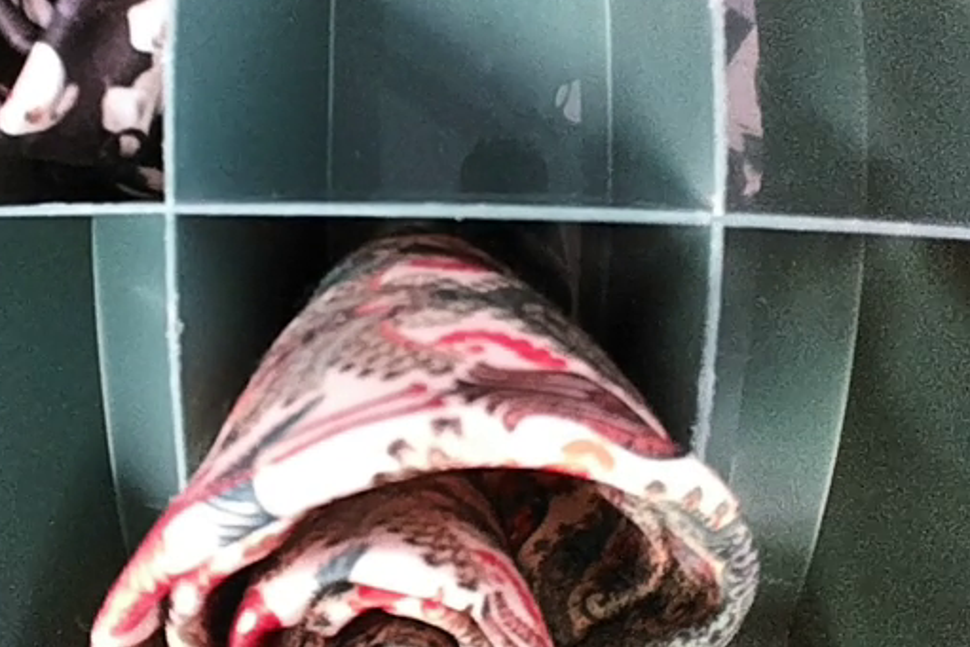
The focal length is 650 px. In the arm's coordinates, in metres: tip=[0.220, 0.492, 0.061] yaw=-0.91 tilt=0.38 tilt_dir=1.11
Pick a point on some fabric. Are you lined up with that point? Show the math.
Fabric: pixel (2, 86)
Spot straight below the gripper: (442, 485)
Error right in the picture: about -0.057 m
Error up in the picture: about 0.082 m
Picture right, in the arm's axes = (cos(yaw), sin(yaw)) = (cos(-0.91), sin(-0.91)) = (0.614, -0.790)
Picture up, in the arm's axes = (-sin(yaw), cos(yaw)) = (0.790, 0.614)
Move = error right * picture right + error up * picture up = -0.057 * (0.614, -0.790) + 0.082 * (0.790, 0.614) = (0.030, 0.095) m
Goal = tip + move = (0.220, 0.492) + (0.030, 0.095) = (0.250, 0.587) m
Length of the move = sqrt(0.030^2 + 0.095^2) = 0.100 m
Lined up (within 0.02 m)? 0.100 >= 0.02, so no
